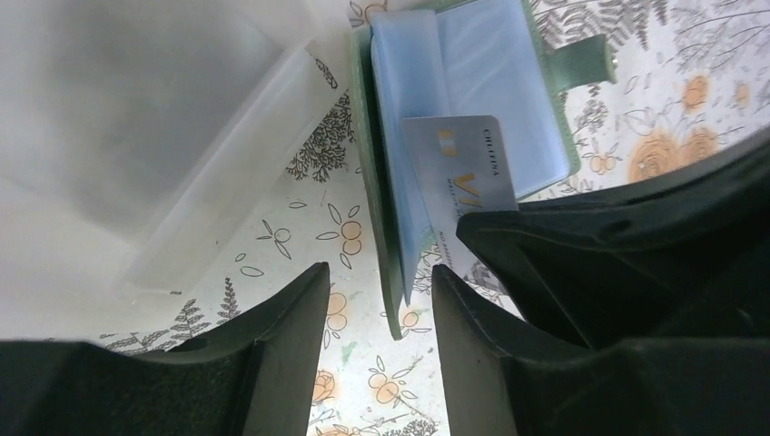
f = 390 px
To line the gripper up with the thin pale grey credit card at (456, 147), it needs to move 1.1 inches to the right.
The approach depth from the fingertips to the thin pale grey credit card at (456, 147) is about 1.4 inches.
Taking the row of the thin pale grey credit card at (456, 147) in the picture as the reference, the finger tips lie below it.
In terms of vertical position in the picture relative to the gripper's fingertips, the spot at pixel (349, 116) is further up.
